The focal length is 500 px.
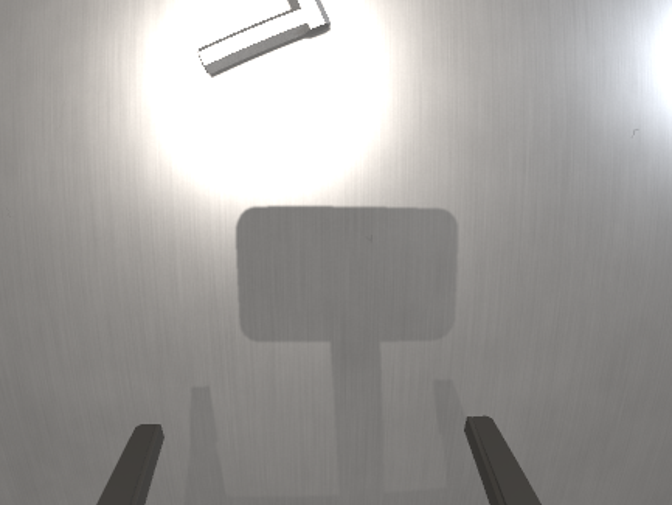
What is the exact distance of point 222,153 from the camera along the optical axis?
0.506 ft

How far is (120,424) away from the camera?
0.168 meters

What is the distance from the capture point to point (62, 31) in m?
0.142

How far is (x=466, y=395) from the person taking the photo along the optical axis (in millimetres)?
175

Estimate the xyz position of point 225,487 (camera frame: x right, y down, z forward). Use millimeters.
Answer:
(-42, 90, 175)

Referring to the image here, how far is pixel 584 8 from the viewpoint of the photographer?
153 mm

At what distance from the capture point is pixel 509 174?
162 millimetres

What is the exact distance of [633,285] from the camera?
0.172 metres

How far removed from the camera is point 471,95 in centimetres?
15.6

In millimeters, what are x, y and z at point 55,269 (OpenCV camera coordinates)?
(-97, 4, 156)

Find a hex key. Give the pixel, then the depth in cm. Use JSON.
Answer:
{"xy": [270, 30], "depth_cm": 14.1}
